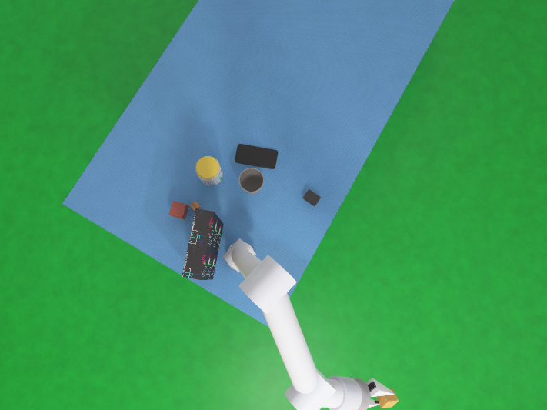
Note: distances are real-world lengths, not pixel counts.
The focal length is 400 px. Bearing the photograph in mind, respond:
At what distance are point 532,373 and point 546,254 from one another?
0.62 metres

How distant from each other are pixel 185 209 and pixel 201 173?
0.456 feet

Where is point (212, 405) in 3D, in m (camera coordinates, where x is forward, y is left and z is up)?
(2.011, 0.308, -1.013)

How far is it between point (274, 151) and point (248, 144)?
9.9 cm

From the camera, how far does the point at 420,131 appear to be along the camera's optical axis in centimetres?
229.5

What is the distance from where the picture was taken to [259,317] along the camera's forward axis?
4.393ft

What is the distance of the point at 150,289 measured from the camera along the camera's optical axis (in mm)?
2104

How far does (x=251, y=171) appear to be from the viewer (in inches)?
53.14

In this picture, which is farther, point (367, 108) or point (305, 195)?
point (367, 108)

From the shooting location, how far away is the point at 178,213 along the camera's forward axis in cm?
134.6

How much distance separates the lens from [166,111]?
1461mm

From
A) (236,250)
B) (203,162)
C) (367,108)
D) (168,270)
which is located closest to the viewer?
(236,250)

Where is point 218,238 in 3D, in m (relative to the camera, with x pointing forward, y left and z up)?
(1.328, 0.182, -0.110)

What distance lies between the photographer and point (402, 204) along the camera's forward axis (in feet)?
7.28

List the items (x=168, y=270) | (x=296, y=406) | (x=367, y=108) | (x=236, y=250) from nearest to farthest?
(x=296, y=406) < (x=236, y=250) < (x=367, y=108) < (x=168, y=270)

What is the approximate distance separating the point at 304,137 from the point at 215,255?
53.0cm

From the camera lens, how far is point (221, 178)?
140.4 cm

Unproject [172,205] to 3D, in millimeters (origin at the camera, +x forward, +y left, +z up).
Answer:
(1351, 342, 0)

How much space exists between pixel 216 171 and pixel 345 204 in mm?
1067

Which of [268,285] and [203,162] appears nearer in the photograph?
[268,285]

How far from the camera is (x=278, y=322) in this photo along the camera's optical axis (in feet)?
2.46

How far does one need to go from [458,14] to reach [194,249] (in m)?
2.25

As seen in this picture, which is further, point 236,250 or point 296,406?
point 236,250
